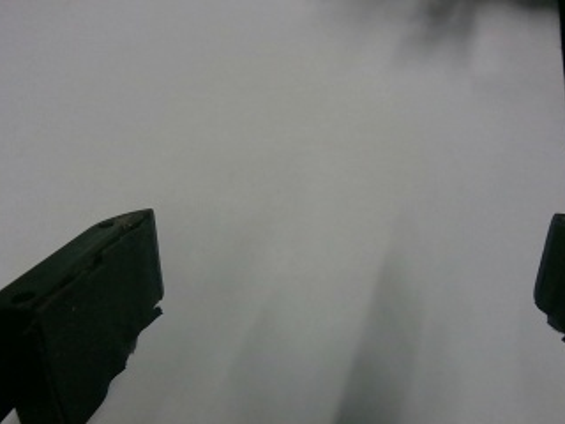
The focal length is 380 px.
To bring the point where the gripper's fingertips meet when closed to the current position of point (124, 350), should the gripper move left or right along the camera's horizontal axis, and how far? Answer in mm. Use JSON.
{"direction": "left", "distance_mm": 51}

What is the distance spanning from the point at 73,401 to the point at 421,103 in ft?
0.718

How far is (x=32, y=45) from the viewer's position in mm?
220

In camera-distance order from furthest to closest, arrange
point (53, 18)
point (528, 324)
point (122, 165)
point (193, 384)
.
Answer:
point (53, 18), point (122, 165), point (528, 324), point (193, 384)

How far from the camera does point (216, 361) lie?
0.426 ft

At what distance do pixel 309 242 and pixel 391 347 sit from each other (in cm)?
5.1

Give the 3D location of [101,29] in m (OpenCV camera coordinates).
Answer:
(-0.107, -0.109, 0.235)

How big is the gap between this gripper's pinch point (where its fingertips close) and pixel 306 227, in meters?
0.054

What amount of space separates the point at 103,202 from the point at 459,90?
8.36 inches

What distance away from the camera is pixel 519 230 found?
0.567 ft

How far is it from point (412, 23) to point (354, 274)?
219 millimetres

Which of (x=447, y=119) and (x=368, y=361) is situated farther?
(x=447, y=119)

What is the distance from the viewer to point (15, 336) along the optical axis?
5.8 centimetres

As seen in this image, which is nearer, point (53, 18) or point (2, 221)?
point (2, 221)

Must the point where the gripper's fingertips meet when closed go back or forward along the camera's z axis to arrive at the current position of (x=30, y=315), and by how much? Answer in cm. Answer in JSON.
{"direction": "back", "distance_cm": 5.4}

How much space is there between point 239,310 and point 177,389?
0.105ft

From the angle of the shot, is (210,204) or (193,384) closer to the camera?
(193,384)

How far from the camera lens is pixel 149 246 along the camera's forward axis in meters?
0.087

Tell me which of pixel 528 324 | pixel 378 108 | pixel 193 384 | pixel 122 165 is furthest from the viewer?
pixel 378 108

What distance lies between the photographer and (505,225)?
17.4 cm

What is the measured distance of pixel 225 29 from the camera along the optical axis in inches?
9.76

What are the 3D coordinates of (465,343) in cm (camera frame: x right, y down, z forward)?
(6.9, 5.0, 13.9)

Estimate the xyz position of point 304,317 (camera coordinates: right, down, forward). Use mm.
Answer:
(8, 39, 141)

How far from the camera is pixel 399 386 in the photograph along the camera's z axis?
0.422ft

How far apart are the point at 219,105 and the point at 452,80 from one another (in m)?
0.151

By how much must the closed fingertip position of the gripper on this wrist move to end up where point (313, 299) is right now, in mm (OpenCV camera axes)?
(-7, 27, 34)

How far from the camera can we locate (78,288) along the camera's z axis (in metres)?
0.066
